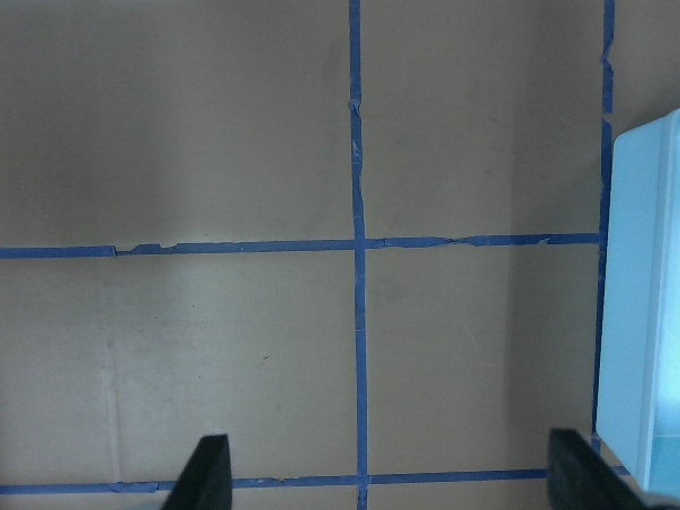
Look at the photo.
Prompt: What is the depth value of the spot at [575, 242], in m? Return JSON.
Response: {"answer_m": 0.498}

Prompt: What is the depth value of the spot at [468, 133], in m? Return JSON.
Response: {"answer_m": 0.486}

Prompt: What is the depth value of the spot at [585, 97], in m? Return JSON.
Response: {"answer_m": 0.481}

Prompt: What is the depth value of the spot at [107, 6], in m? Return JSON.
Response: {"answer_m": 0.472}

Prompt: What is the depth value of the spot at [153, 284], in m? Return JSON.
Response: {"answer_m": 0.503}

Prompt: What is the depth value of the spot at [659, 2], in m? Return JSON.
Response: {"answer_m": 0.471}

